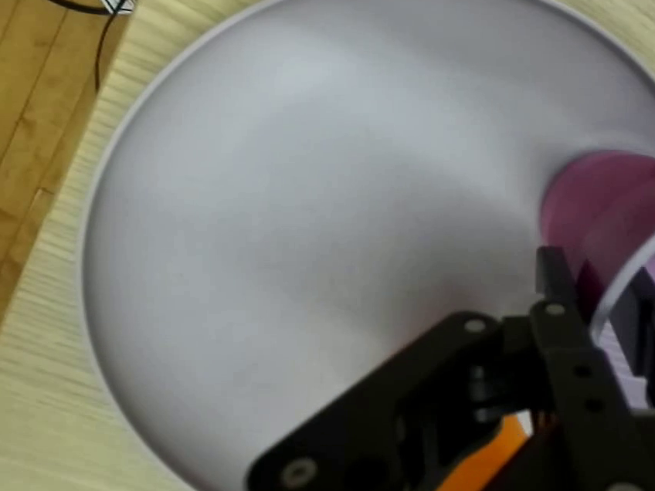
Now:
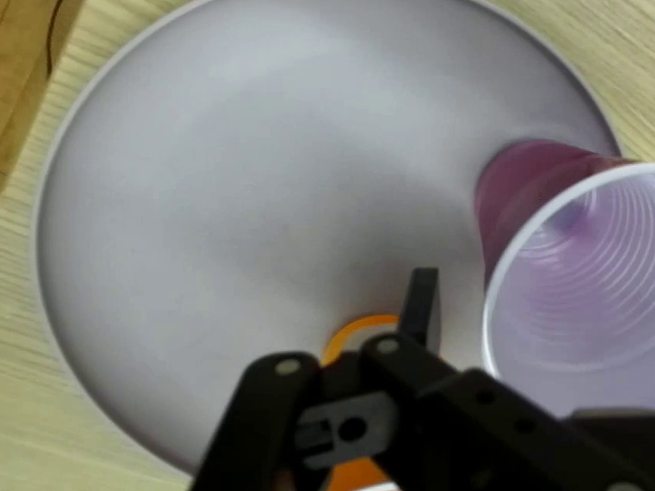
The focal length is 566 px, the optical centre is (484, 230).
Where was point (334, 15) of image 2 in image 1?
[392, 21]
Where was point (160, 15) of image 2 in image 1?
[210, 26]
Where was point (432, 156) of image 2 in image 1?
[494, 171]
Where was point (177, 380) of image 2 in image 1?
[224, 412]
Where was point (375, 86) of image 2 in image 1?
[434, 96]
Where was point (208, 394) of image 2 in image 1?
[256, 427]
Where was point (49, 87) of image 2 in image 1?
[96, 105]
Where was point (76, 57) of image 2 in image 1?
[124, 72]
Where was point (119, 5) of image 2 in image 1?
[168, 17]
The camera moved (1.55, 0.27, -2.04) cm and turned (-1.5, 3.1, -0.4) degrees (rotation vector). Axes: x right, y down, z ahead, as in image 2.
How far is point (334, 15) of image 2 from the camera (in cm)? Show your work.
Match in image 1: (392, 21)
Lens distortion: small
With the camera's turn undone = (392, 21) rotated by (1.5, -3.1, 0.4) degrees = (361, 1)
Shift in x = 361 - 334 = 27 px
Pixels from centre = 361 - 484 = -123 px
Depth = (focal length * move right - pixels from centre * move ahead) / shift = (566 * 1.55 - (-123) * (-2.04)) / 27 = (877.3 - 250.92) / 27 = 626.38 / 27 = 23.2 cm
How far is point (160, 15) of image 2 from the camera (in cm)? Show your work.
Match in image 1: (210, 26)
Lens distortion: small
With the camera's turn undone = (210, 26) rotated by (1.5, -3.1, 0.4) degrees = (170, 1)
Shift in y = 1 - 15 = -14 px
Pixels from centre = 1 - 230 = -229 px
Depth = (focal length * move down - pixels from centre * move ahead) / shift = (566 * 0.27 - (-229) * (-2.04)) / (-14) = (152.82 - 467.16) / (-14) = -314.34 / (-14) = 22.5 cm
